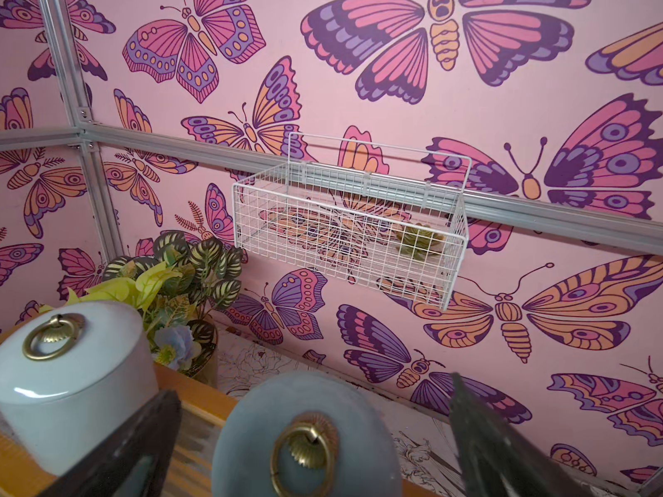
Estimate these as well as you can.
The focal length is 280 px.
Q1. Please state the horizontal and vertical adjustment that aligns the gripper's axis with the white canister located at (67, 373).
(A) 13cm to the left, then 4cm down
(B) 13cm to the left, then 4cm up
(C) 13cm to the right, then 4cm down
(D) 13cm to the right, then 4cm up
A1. (A) 13cm to the left, then 4cm down

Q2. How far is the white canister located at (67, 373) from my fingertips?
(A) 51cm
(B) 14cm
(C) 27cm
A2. (B) 14cm

